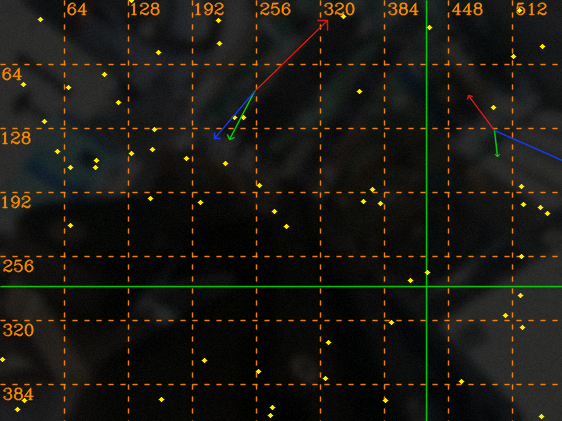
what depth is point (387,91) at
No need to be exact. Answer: 34 cm
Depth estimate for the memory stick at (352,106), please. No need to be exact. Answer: 15 cm
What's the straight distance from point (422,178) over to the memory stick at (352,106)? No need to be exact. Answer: 27 cm
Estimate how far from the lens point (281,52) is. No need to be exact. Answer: 31 cm
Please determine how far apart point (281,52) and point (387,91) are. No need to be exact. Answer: 11 cm
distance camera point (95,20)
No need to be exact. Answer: 26 cm
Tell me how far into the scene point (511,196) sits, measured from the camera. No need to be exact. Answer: 31 cm
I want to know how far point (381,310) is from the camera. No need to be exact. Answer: 9 cm
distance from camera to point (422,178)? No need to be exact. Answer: 38 cm
